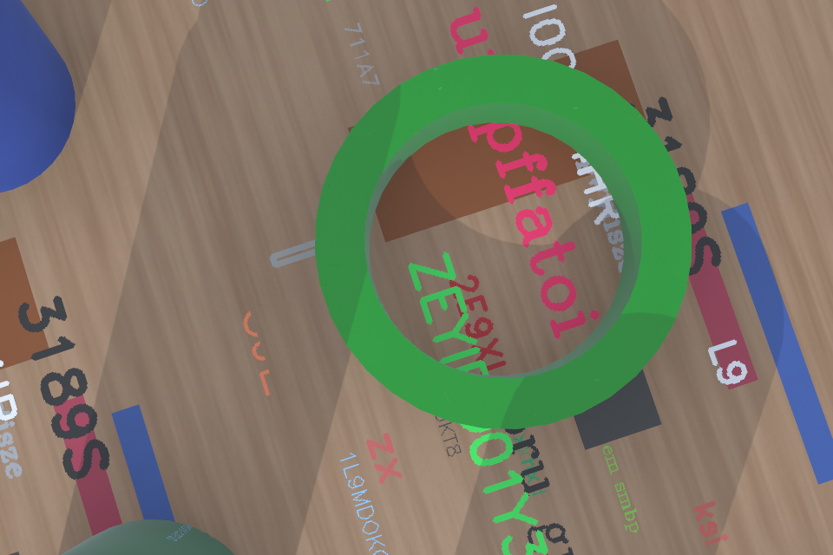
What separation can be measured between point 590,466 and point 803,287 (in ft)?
0.27

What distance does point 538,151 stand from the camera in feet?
0.95

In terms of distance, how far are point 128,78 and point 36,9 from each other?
3.6 centimetres

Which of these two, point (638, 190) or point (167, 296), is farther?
point (167, 296)

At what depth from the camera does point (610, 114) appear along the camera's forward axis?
26.5 centimetres

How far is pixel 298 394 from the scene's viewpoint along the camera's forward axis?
0.933ft

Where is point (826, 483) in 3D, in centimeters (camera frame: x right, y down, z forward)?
(12.0, 6.0, 28.2)

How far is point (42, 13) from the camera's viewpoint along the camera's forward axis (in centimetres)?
29.3

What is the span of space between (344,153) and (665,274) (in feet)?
0.31

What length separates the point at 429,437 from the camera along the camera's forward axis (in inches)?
11.16

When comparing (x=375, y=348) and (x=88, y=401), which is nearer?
(x=375, y=348)

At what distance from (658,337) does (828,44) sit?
10.9 cm

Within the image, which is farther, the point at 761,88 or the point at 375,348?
the point at 761,88

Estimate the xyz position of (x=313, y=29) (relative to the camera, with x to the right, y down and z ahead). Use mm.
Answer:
(-31, -75, 292)

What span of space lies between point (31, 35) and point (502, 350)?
0.506 feet

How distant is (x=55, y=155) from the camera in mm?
287

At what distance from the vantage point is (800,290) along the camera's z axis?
28.6 cm

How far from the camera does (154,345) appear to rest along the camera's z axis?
0.937 feet

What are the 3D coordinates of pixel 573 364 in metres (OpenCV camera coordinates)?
(0.043, 0.024, 0.261)

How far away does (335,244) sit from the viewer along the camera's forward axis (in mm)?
263
